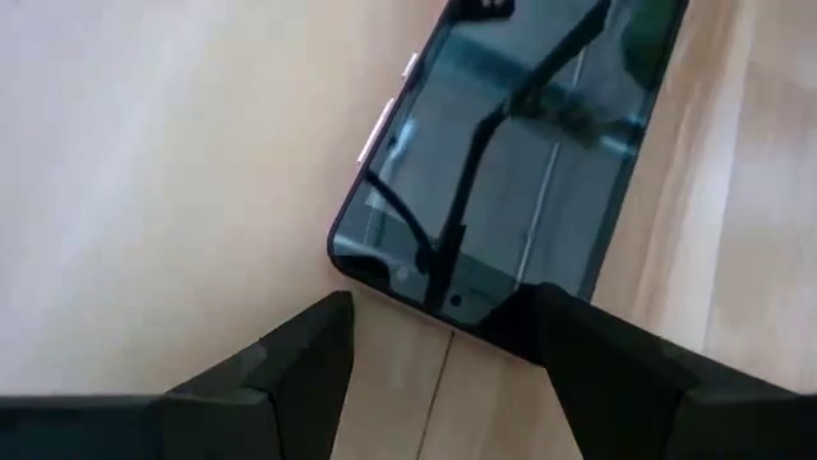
Next target the black phone @ 478,216: what gripper-frame move gets the fingertips there?
Options: right 1 centimetre, then up 2 centimetres, then forward 1 centimetre | right 1 centimetre, then down 2 centimetres, then forward 1 centimetre
-> right 1 centimetre, then up 2 centimetres, then forward 1 centimetre
